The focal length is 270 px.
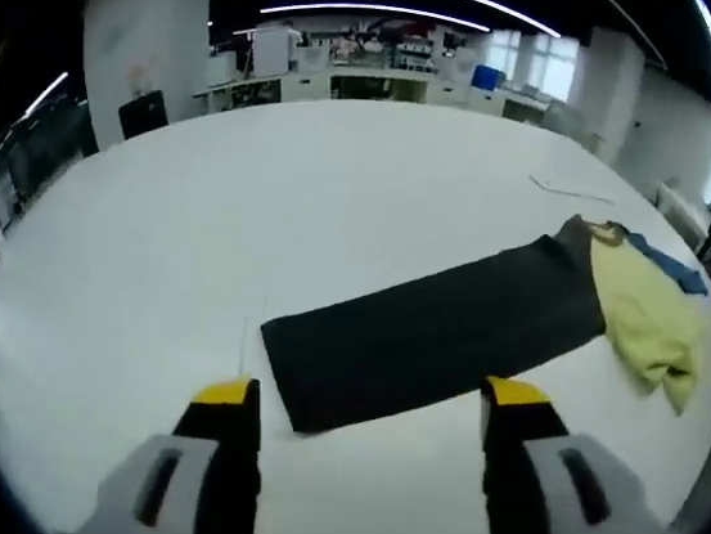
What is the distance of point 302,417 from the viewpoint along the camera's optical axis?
0.501ft

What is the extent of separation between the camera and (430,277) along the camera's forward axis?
240 millimetres

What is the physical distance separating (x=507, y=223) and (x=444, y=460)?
0.290 m

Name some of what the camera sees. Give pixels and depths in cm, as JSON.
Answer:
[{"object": "broad white table", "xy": [266, 211], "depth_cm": 31.1}, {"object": "dark grey sleeve", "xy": [440, 326], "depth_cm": 20.3}]

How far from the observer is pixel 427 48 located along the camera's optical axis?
4.306m

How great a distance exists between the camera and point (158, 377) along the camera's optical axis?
0.526ft

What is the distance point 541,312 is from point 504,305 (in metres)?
0.043

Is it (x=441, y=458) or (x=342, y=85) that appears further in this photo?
(x=342, y=85)

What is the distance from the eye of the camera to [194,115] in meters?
1.891

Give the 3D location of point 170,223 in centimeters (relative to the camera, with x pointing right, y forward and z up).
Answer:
(-24.9, 30.0, 5.9)

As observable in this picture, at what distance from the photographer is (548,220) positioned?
12.89 inches

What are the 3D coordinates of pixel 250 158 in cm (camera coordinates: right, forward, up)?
(-19.0, 43.3, 19.2)

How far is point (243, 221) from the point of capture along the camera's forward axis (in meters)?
0.297

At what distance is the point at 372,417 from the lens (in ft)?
0.508

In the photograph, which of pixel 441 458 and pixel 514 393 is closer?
pixel 514 393

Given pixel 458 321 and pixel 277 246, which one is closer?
pixel 458 321

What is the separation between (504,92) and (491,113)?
48.6 centimetres

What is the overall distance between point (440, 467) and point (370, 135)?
0.555 meters
